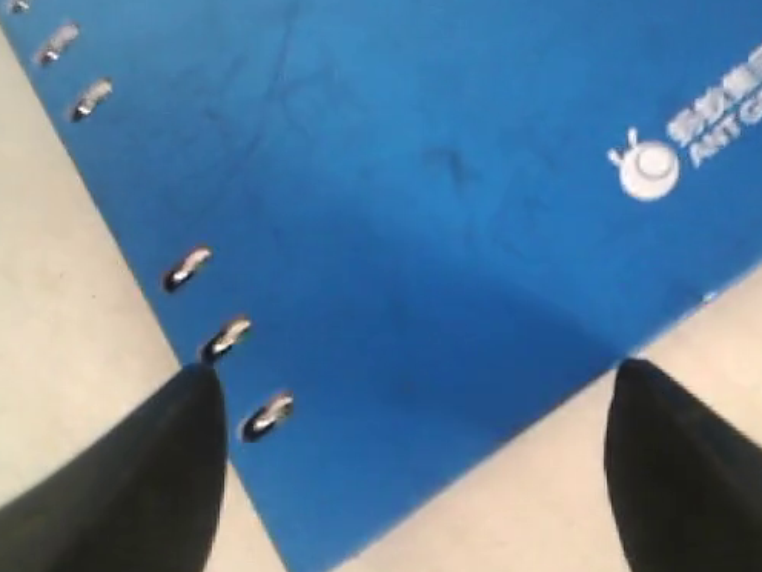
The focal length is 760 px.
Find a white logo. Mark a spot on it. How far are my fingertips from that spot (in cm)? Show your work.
Where the fingertips would meet: at (410, 413), depth ≈ 12.0 cm
White logo: at (646, 168), depth ≈ 13.1 cm
Ahead = object depth - fingertip depth = 13.1 - 12.0 = 1.1 cm
Right of the fingertips ≈ 4.0 cm
Down from the fingertips ≈ -3.9 cm
Straight-line distance = √(ahead² + right² + down²) = √(1.1² + 4.0² + (-3.9)²) = 5.7 cm
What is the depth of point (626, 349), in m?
0.130
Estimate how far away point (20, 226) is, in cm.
23.1
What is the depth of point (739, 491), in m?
0.079
